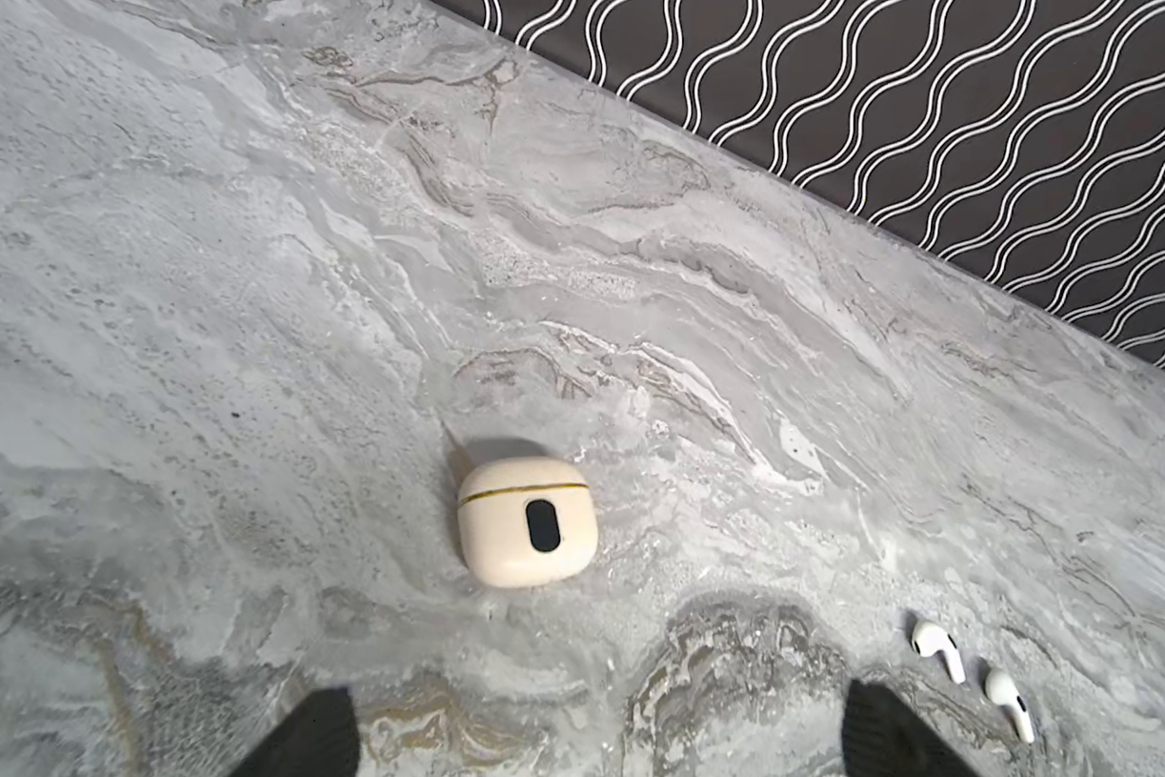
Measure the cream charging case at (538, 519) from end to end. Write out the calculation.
Physical size ≈ 5.1 cm
Edges: (460, 532), (593, 511)
Size in pixels = sqrt((593 - 460)^2 + (532 - 511)^2) = 135 px
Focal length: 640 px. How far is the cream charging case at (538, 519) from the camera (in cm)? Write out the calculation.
Distance from the camera = focal length * physical size / size in pixels = 640 * 5.1 / 135 = 24.2 cm
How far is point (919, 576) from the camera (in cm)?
34.4
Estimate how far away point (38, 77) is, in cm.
26.8
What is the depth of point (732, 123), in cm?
50.7
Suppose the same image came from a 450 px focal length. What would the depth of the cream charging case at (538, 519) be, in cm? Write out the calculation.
Distance from the camera = focal length * physical size / size in pixels = 450 * 5.1 / 135 = 17.0 cm
